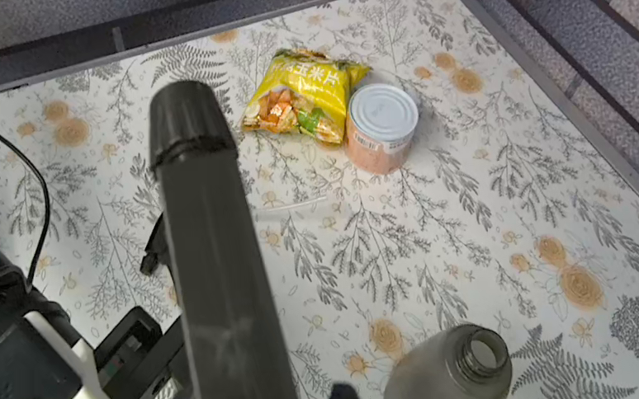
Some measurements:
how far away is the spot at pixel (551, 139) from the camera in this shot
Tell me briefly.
The z-distance from the camera to the spot at pixel (551, 139) is 689mm.
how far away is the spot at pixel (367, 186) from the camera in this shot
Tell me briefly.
The z-distance from the camera to the spot at pixel (367, 186) is 630mm.
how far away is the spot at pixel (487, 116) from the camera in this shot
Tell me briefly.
The z-distance from the camera to the spot at pixel (487, 116) is 697mm.
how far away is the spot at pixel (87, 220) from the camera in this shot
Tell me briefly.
The z-distance from the camera to the spot at pixel (87, 220) is 570mm.
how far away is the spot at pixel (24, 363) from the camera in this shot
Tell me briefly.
The z-distance from the camera to the spot at pixel (24, 363) is 148mm.
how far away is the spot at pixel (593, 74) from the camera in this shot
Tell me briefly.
The z-distance from the camera to the spot at pixel (593, 74) is 711mm.
